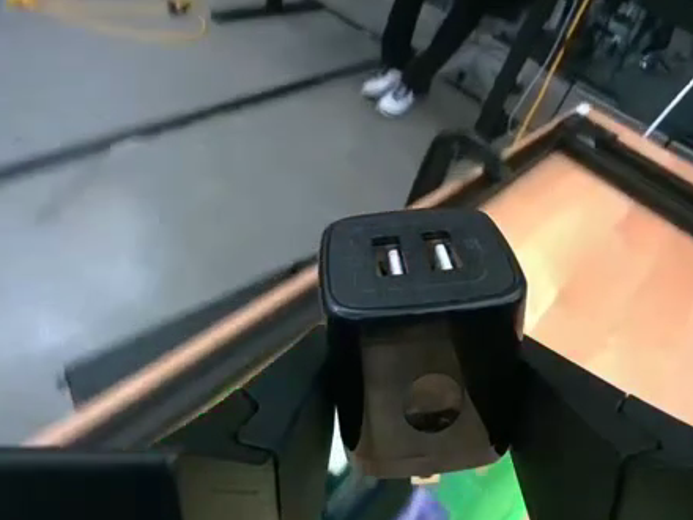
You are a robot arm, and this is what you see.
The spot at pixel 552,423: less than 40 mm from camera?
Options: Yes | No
No
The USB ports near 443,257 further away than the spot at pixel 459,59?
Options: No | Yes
No
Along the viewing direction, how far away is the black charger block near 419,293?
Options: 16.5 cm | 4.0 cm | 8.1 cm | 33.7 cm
8.1 cm
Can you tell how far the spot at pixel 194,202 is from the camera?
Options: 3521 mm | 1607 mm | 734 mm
1607 mm
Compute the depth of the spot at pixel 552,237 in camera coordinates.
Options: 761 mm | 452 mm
452 mm
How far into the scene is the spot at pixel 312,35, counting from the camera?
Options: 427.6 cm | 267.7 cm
267.7 cm
